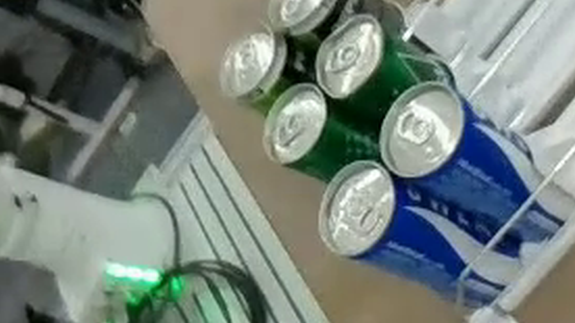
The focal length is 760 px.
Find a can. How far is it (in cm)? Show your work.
Pixel: (384, 224)
Edges: (399, 273), (438, 200)
Apparent size = sqrt((438 - 399)^2 + (273 - 200)^2) = 83 px
Real size: about 4.5 cm
Depth = focal length * real size / apparent size = 760 * 4.5 / 83 = 41.2 cm
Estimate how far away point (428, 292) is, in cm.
51.9
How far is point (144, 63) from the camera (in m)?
2.73
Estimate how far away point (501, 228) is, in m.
0.41
